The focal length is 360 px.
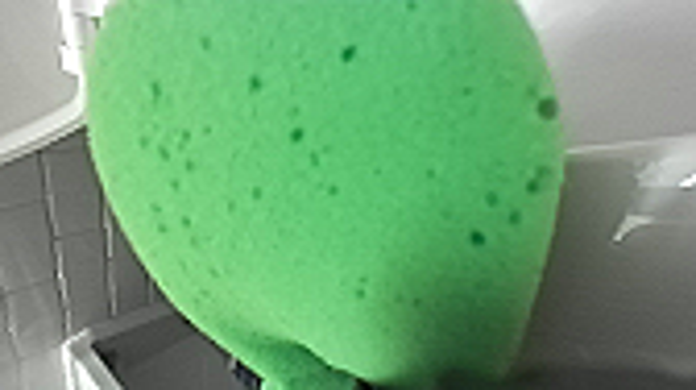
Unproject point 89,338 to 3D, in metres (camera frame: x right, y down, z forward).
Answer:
(-0.513, 0.288, 0.740)

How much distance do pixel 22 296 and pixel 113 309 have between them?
0.177 metres

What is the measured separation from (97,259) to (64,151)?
0.229 metres

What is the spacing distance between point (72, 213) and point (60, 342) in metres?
0.288

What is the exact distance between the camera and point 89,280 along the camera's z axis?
0.696 meters

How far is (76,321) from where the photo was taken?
0.714 m

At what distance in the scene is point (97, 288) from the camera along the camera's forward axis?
0.717 metres

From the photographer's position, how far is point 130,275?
76.1 cm

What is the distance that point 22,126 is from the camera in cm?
26.6

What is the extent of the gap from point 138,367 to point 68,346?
0.593 feet

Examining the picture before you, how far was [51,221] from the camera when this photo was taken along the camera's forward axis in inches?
23.52

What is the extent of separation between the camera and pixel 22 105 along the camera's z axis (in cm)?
26.4

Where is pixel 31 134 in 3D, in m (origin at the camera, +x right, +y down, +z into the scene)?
(-0.226, -0.047, 0.264)

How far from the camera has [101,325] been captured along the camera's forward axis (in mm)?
761

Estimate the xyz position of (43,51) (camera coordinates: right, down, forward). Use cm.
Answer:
(-21.4, -10.6, 26.0)

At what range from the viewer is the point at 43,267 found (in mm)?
621
